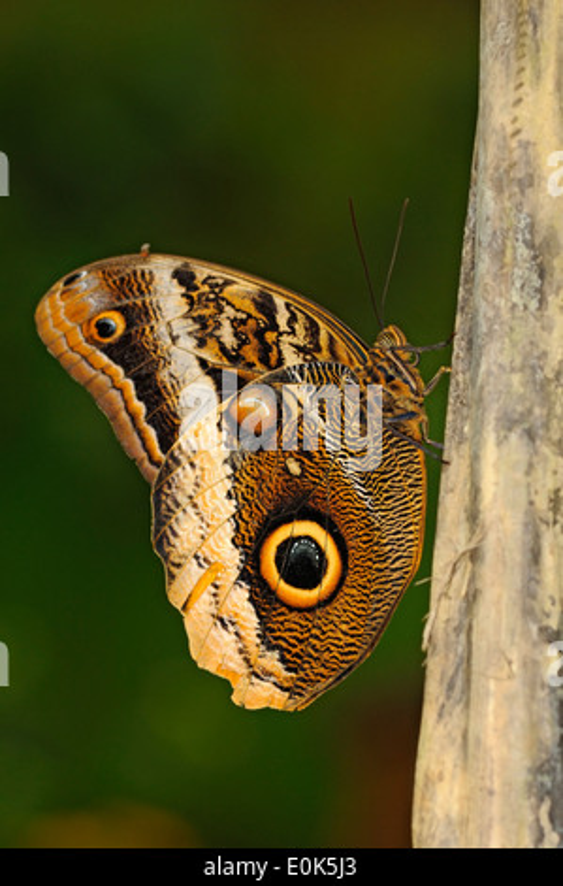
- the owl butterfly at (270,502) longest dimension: 9.4 cm.
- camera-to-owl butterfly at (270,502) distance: 32.0 cm.
